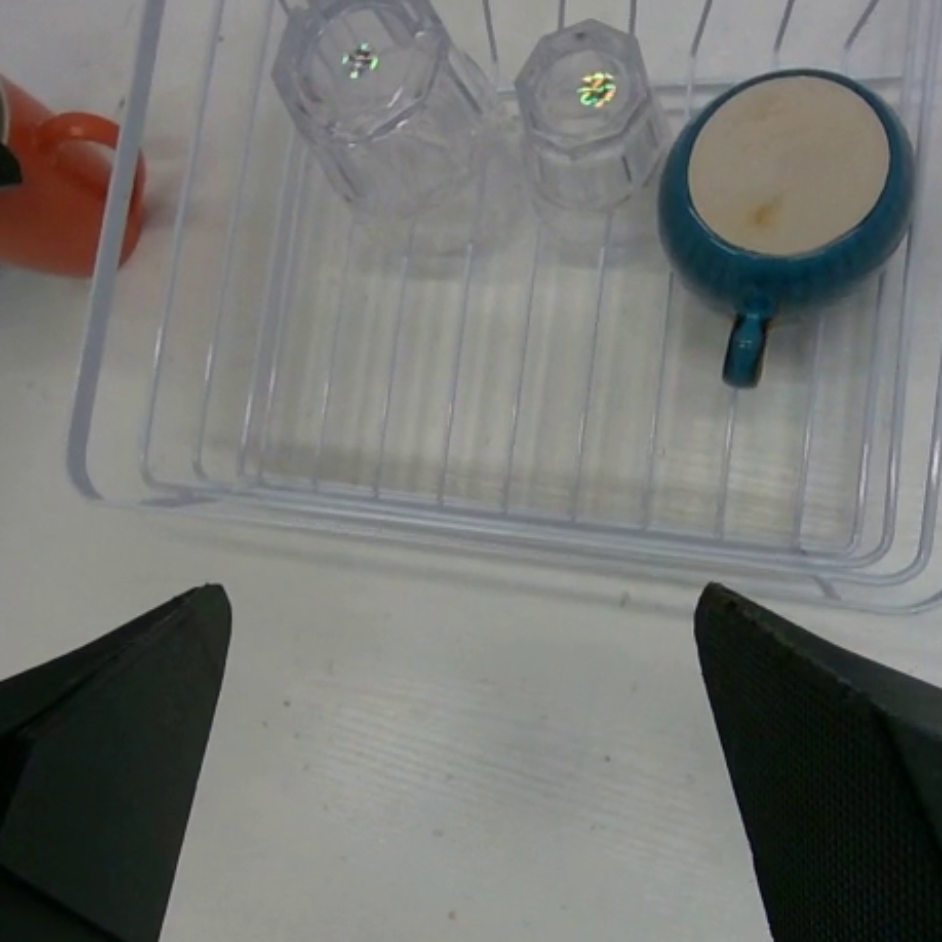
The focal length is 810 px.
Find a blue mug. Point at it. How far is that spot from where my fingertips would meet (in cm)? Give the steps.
Where the fingertips would meet: pixel (456, 588), depth ≈ 14.9 cm
Blue mug: pixel (791, 179), depth ≈ 26.3 cm
Forward = object depth − fingertip depth = 26.3 − 14.9 = 11.4 cm
Right of the fingertips ≈ 10.9 cm
Down from the fingertips ≈ -12.0 cm
Total distance = √(forward² + right² + down²) = √(11.4² + 10.9² + (-12.0)²) = 19.8 cm
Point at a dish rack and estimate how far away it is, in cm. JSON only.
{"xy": [509, 390], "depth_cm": 37.2}
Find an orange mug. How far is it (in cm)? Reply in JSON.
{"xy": [40, 222], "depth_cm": 38.4}
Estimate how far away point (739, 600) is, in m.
0.131
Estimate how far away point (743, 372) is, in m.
0.288
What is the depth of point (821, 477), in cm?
32.8
